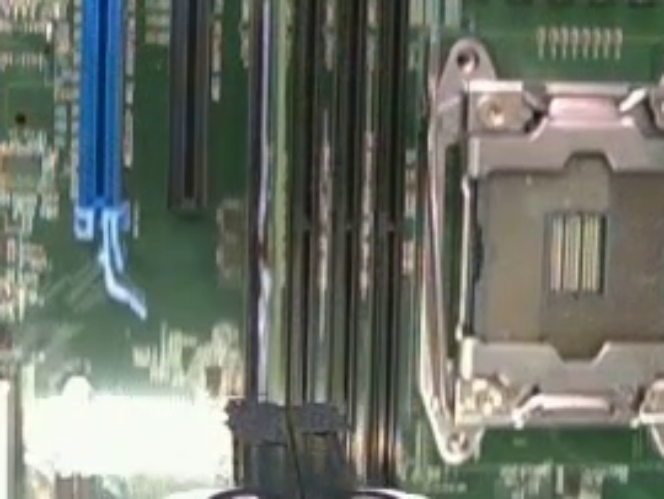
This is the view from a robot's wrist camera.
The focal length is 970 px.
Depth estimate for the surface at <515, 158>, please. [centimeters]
23.5 cm.

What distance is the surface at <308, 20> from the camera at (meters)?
0.229 m.

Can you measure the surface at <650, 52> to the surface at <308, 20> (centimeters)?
8.7 cm.

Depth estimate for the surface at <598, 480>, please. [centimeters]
25.9 cm.

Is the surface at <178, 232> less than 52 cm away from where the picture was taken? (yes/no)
Yes.

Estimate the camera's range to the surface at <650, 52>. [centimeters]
24.5 cm.

